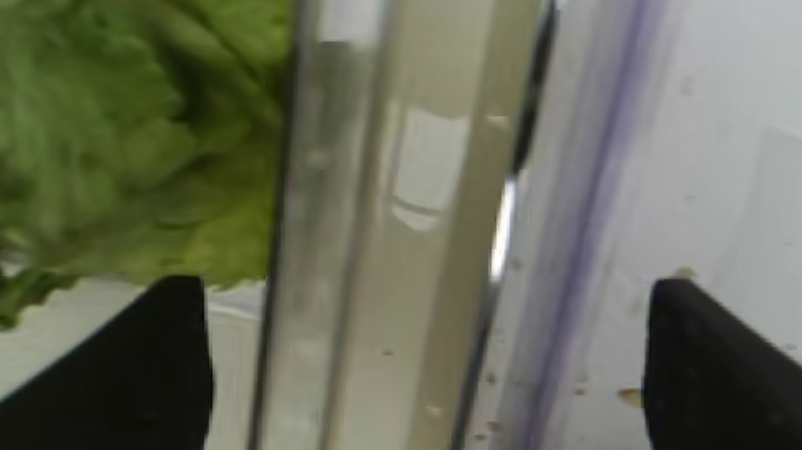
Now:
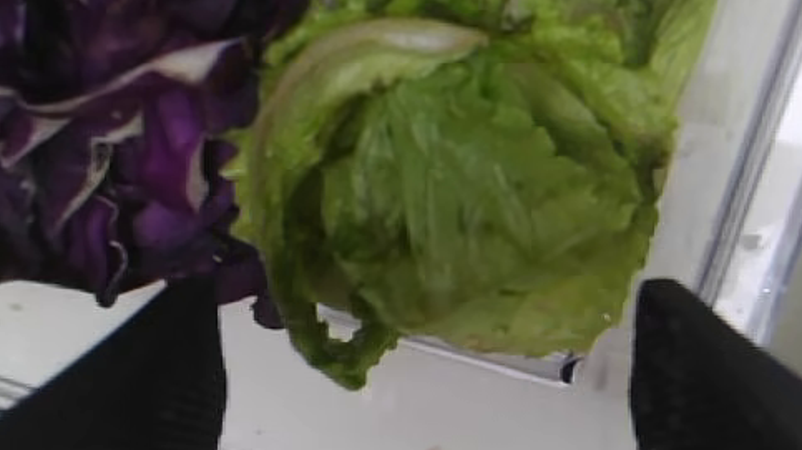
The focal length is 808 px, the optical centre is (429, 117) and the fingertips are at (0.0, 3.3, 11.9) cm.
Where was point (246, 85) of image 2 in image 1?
out of view
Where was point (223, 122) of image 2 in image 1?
out of view
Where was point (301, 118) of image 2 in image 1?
out of view
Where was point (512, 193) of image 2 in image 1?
[106, 123]
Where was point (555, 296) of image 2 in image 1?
[221, 226]
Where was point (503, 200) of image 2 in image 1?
[98, 130]
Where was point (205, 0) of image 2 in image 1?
out of view
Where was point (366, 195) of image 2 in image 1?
out of view
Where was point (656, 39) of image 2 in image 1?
out of view
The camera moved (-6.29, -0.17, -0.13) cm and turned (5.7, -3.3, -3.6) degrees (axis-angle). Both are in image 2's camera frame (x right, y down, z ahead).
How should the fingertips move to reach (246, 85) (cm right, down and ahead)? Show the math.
Match in image 1: out of view, so can't triangulate
Depth by eye: about 16.7 cm
Right of the camera = (x - centre x) * depth / focal length = (246 - 429) * 16.7 / 808 = -3.8 cm
Down from the camera = (y - centre y) * depth / focal length = (85 - 117) * 16.7 / 808 = -0.7 cm
Offset = (right, down, depth) - fingertips = (-3.8, -0.7, 16.7) - (0.0, 3.3, 11.9) = (-3.8, -4.0, 4.8) cm
Would closing now pinch that exact spot? no
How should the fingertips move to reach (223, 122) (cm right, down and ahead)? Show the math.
Match in image 1: out of view, so can't triangulate
Depth by eye: about 17.2 cm
Right of the camera = (x - centre x) * depth / focal length = (223 - 429) * 17.2 / 808 = -4.4 cm
Down from the camera = (y - centre y) * depth / focal length = (122 - 117) * 17.2 / 808 = 0.1 cm
Offset = (right, down, depth) - fingertips = (-4.4, 0.1, 17.2) - (0.0, 3.3, 11.9) = (-4.4, -3.2, 5.3) cm
Would closing now pinch that exact spot? no
